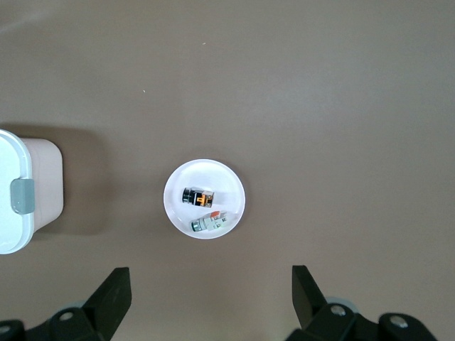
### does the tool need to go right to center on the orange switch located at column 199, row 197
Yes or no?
No.

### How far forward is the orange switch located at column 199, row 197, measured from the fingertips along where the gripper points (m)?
0.438 m.

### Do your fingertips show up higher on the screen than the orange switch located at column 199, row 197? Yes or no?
No.

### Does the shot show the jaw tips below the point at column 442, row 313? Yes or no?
No.

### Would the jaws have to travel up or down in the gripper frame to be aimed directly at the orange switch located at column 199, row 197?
Down.

